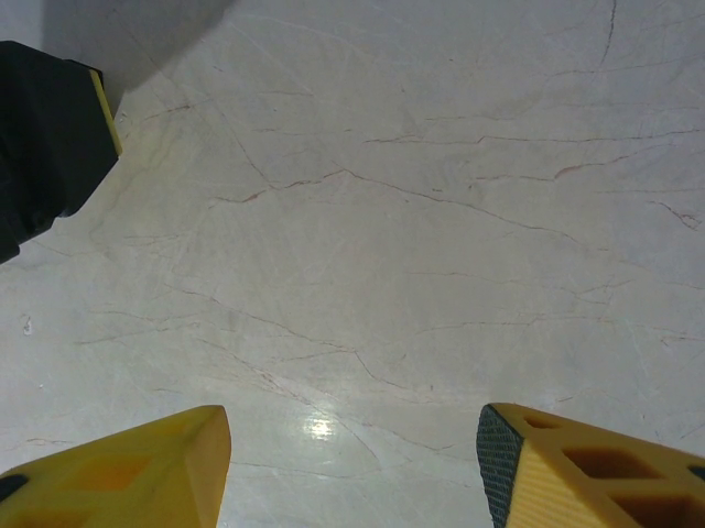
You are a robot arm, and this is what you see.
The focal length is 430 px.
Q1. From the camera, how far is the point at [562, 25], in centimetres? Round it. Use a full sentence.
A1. Along the camera's viewing axis, the point at [562, 25] is 17 centimetres out.

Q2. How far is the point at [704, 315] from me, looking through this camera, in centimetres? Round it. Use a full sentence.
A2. The range from the camera to the point at [704, 315] is 18 centimetres.

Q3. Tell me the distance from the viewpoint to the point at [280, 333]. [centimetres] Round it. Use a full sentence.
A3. Relative to the camera, the point at [280, 333] sits at a depth of 22 centimetres.

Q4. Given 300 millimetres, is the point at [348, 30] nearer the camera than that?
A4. yes

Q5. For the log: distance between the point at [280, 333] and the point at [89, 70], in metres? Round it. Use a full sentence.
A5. The direct distance between the point at [280, 333] and the point at [89, 70] works out to 0.14 metres.

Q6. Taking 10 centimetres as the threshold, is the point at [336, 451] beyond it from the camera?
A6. yes

